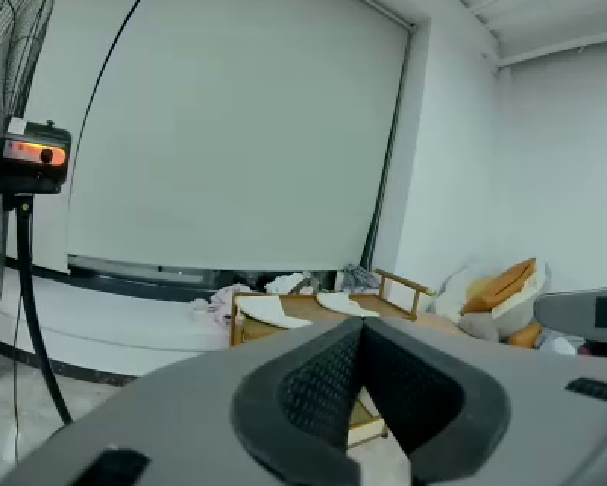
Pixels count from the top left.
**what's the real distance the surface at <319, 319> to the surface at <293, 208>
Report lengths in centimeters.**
67.3 centimeters

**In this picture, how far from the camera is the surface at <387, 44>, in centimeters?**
116.9 centimeters

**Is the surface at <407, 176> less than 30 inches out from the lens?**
no

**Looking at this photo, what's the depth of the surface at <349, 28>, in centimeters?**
107.0 centimeters

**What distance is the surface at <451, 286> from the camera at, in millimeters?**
1451 millimeters

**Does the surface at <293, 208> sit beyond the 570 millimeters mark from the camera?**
yes

